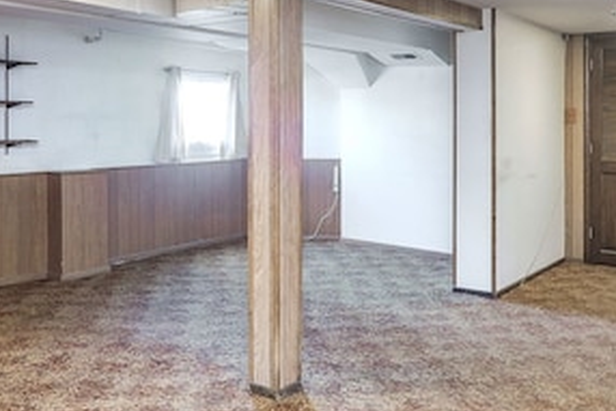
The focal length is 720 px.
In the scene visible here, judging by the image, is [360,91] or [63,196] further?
[360,91]

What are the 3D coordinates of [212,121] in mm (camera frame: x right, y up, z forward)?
(-1087, 952, 7978)

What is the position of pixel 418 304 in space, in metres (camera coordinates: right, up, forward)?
(0.82, -0.73, 5.56)

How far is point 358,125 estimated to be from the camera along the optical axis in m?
8.07

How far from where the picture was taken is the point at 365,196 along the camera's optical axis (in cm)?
811

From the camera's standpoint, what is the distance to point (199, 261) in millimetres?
7061

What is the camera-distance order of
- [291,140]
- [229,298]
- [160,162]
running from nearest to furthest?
[291,140] → [229,298] → [160,162]

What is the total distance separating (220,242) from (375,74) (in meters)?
2.53

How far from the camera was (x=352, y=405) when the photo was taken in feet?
11.8

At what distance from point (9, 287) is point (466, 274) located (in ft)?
12.2

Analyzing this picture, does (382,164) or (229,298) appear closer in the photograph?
(229,298)

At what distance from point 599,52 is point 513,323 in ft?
10.4

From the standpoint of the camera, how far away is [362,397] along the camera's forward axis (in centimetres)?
369

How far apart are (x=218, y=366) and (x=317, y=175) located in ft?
15.0

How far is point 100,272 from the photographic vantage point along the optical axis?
21.1 ft

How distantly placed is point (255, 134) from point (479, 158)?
2.68 meters

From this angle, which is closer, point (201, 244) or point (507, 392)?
point (507, 392)

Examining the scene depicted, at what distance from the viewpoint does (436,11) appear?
16.5 feet

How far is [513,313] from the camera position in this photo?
5.36m

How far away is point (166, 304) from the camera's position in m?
5.44

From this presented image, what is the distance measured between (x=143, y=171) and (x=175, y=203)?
1.90ft

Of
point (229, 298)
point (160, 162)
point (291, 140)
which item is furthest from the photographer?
point (160, 162)

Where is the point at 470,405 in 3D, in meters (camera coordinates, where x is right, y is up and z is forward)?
(0.77, -0.95, 3.61)
